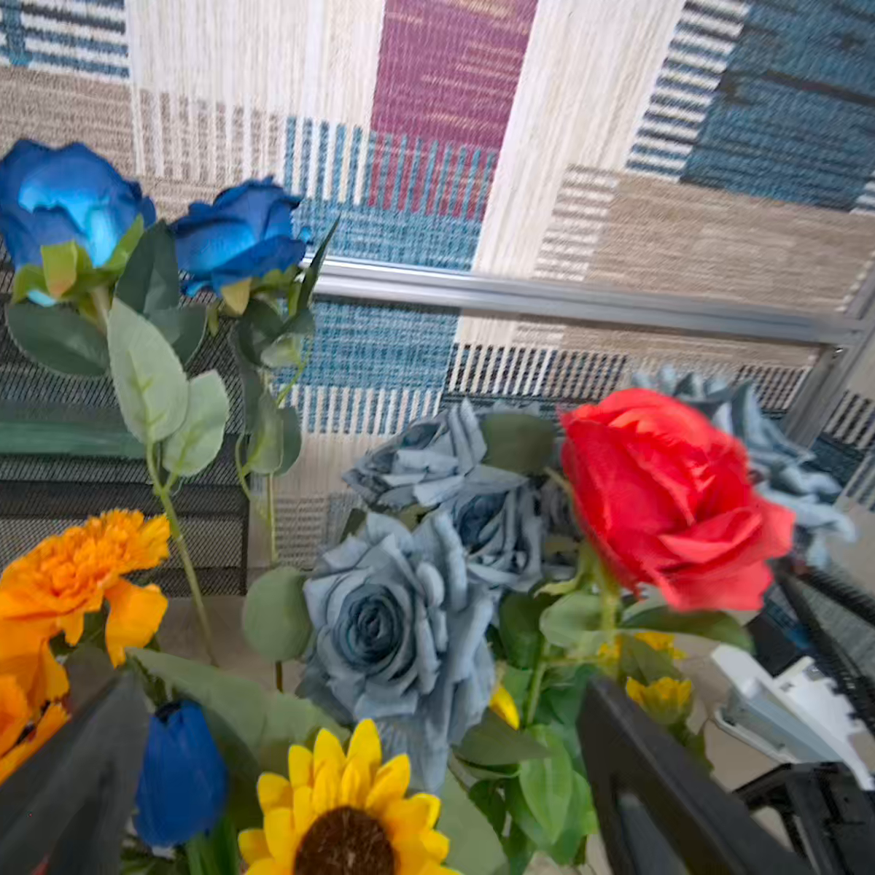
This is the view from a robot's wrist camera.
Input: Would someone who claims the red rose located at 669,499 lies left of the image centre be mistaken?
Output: Yes
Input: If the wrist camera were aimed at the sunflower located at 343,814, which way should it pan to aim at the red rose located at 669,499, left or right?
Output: Right
